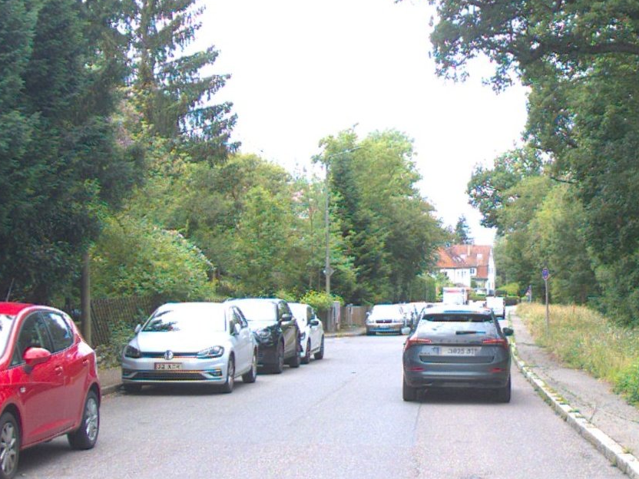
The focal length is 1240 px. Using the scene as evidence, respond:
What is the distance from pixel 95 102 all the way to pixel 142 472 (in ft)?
39.7

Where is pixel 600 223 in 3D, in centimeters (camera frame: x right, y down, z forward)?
(925, -51, 4034)

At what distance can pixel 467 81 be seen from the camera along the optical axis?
38133 mm

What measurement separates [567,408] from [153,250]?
15361 millimetres

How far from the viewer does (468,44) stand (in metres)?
37.3

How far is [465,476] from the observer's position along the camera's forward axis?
10848 millimetres

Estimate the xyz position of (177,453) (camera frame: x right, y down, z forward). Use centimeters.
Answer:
(-139, 201, 1229)

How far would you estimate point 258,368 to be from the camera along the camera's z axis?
76.8 feet

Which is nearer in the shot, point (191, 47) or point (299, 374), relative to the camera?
point (299, 374)

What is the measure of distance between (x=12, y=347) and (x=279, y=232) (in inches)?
1663

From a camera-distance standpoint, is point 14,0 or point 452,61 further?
point 452,61

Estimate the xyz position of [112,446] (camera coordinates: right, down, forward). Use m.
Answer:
(-2.10, 2.02, 12.83)

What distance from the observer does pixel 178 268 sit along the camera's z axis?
30175 mm

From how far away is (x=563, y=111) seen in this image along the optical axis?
51853 mm

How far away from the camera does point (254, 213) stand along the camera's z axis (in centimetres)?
5337

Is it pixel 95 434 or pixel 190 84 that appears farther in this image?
pixel 190 84

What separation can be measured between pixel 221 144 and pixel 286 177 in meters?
13.5

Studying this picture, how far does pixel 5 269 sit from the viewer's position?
19.7 metres

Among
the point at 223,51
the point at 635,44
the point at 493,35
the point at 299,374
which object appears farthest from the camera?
the point at 223,51

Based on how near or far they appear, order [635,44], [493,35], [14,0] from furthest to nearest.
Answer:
[635,44] > [493,35] > [14,0]

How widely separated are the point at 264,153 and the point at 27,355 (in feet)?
164

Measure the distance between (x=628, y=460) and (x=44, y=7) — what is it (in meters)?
9.38

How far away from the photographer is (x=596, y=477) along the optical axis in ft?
35.2
